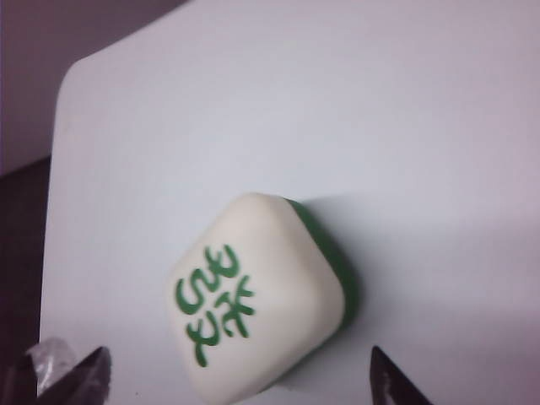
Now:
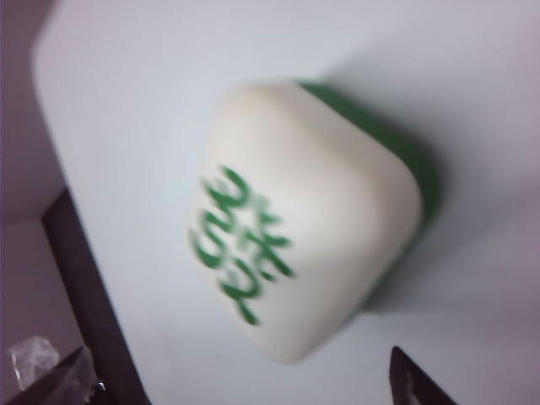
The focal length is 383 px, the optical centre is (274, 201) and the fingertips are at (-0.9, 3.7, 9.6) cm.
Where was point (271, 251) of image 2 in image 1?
[237, 315]
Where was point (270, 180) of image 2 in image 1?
[256, 265]
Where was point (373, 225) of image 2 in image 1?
[311, 318]
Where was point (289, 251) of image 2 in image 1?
[250, 319]
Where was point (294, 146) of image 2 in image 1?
[278, 249]
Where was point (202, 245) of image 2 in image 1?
[185, 294]
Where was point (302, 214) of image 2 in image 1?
[268, 296]
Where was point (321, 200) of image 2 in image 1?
[283, 291]
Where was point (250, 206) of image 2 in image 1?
[234, 278]
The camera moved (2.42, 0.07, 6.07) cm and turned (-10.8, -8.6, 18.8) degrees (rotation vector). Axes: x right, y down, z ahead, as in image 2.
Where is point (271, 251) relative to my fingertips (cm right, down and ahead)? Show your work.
Match in image 1: (237, 315)
Lens distortion: small
With the camera's turn undone = (237, 315) rotated by (10.8, 8.6, -18.8) degrees = (320, 237)
Parallax in x = 320 - 271 = 49 px
Pixels from centre = 320 - 274 = 46 px
Depth = (focal length · move right - pixels from centre · move ahead) / parallax = (383 · 2.42 - 46 · 6.07) / 49 = (926.86 - 279.22) / 49 = 647.64 / 49 = 13.2 cm
Right of the camera = (x - centre x) · depth / focal length = (271 - 274) · 13.2 / 383 = -0.1 cm
Down from the camera = (y - centre y) · depth / focal length = (251 - 201) · 13.2 / 383 = 1.7 cm
From the fingertips = (right, down, depth) - fingertips = (-0.1, 1.7, 13.2) - (-0.9, 3.7, 9.6) = (0.8, -2.0, 3.6) cm
If I closed now, would that point be between the fingertips? no
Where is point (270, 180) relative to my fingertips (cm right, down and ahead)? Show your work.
Match in image 1: (256, 265)
Lens distortion: small
With the camera's turn undone = (256, 265) rotated by (10.8, 8.6, -18.8) degrees = (322, 187)
Parallax in x = 322 - 270 = 52 px
Pixels from centre = 322 - 274 = 48 px
Depth = (focal length · move right - pixels from centre · move ahead) / parallax = (383 · 2.42 - 48 · 6.07) / 52 = (926.86 - 291.36) / 52 = 635.5 / 52 = 12.2 cm
Right of the camera = (x - centre x) · depth / focal length = (270 - 274) · 12.2 / 383 = -0.1 cm
Down from the camera = (y - centre y) · depth / focal length = (180 - 201) · 12.2 / 383 = -0.7 cm
From the fingertips = (right, down, depth) - fingertips = (-0.1, -0.7, 12.2) - (-0.9, 3.7, 9.6) = (0.8, -4.4, 2.6) cm
If I closed now, would that point be between the fingertips? no
